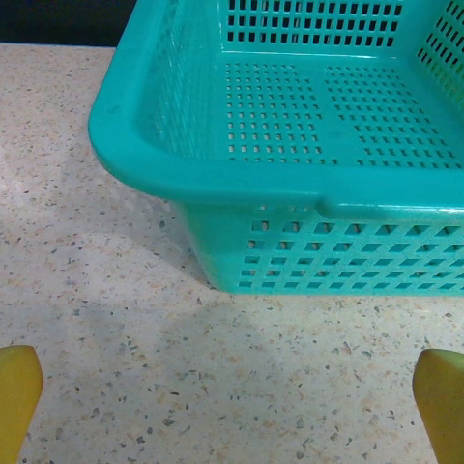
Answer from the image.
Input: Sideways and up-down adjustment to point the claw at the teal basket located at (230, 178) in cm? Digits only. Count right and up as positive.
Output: 0.1, 4.3
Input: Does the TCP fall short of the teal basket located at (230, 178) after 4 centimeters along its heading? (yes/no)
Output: no
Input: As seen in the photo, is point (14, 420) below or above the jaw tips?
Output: below
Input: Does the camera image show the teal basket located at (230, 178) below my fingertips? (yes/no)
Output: no
